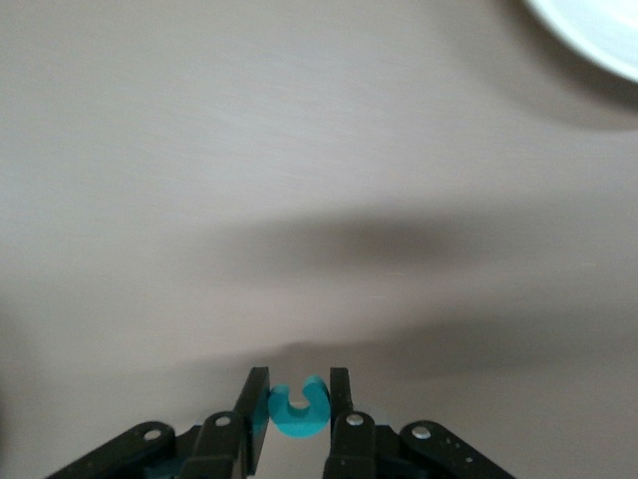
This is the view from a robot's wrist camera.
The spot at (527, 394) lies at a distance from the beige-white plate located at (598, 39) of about 164 mm.
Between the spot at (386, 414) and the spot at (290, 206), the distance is 118 mm.
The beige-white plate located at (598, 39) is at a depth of 158 mm.
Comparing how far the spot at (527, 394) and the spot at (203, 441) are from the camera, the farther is the spot at (527, 394).
